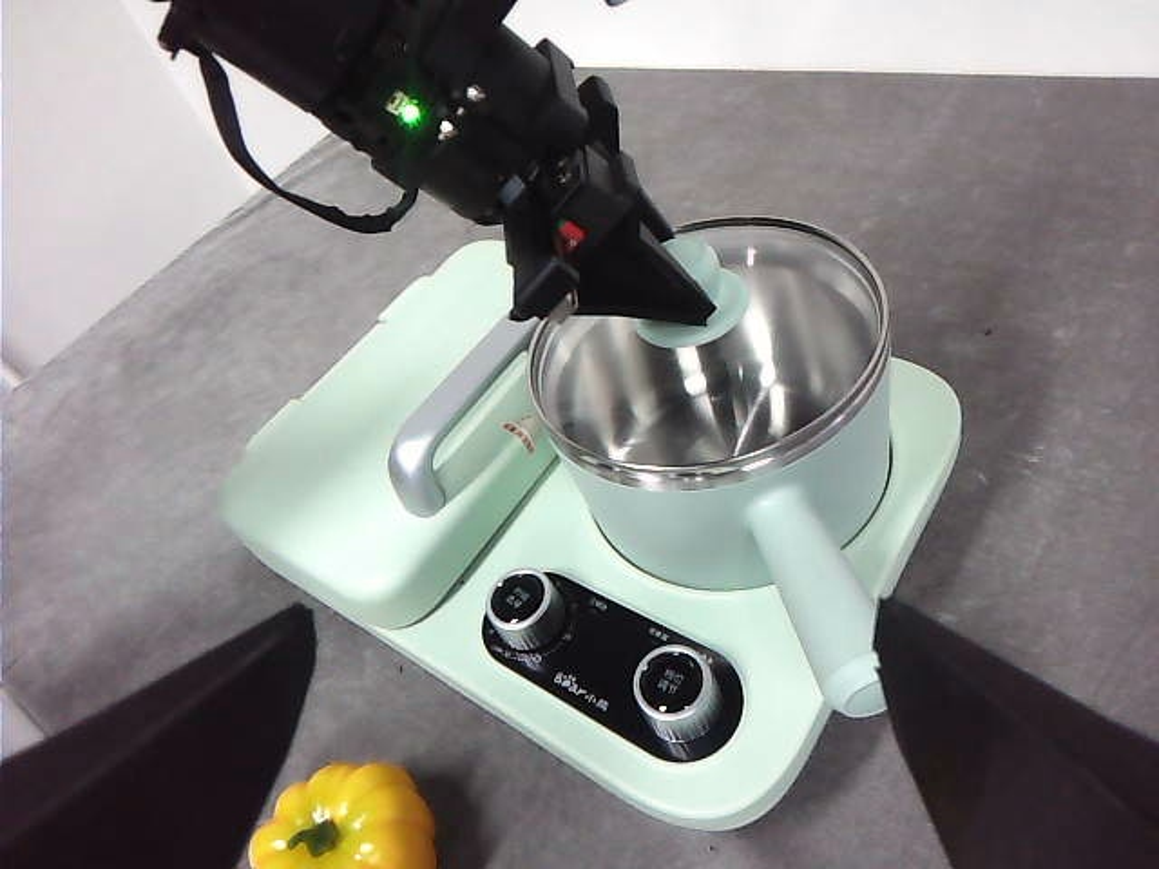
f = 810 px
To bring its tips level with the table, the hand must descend 27.7 cm.
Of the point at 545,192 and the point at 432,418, the point at 545,192 is higher.
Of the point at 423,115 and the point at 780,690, the point at 423,115 is higher.
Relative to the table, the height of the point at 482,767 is 0.0 cm.
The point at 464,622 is 5.5 cm above the table.
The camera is 38.5 cm above the table.
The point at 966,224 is 0.0 cm above the table.
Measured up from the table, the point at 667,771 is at 5.6 cm.
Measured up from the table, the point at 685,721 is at 6.9 cm.
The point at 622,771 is 5.5 cm above the table.
